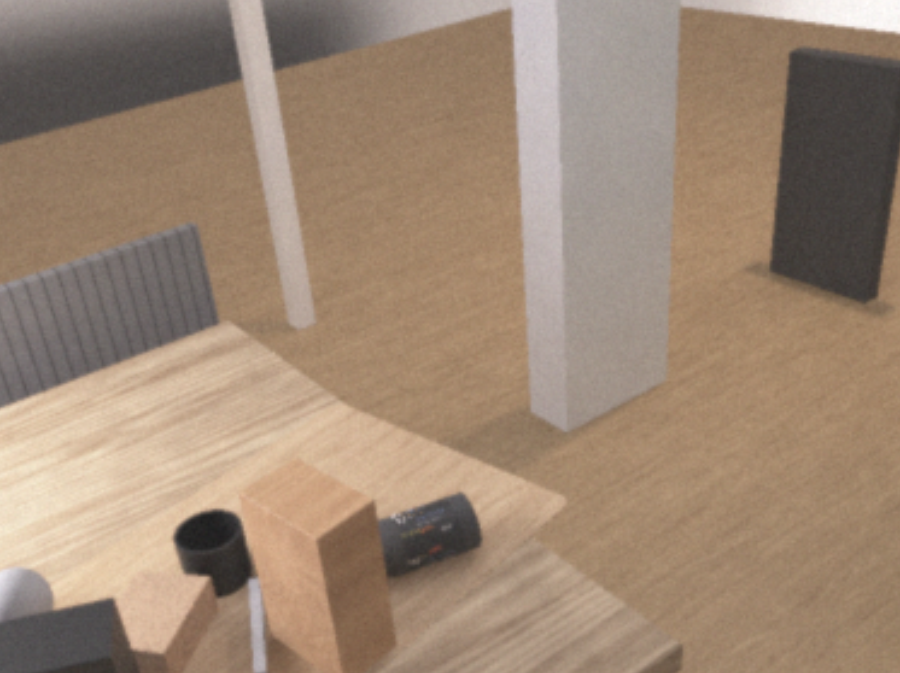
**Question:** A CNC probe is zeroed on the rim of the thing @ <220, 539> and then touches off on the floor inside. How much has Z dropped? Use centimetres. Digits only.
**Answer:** 4.6

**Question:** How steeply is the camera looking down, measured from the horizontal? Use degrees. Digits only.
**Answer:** 28

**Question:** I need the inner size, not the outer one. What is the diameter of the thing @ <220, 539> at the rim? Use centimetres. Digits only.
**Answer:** 5.1

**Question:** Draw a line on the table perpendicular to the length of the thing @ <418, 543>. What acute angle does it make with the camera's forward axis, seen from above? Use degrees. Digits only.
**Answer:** 25

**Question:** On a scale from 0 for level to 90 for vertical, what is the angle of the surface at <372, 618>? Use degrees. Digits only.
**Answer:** 90

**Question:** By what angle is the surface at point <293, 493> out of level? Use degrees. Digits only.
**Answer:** 0

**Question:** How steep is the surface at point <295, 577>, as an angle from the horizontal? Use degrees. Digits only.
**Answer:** 90

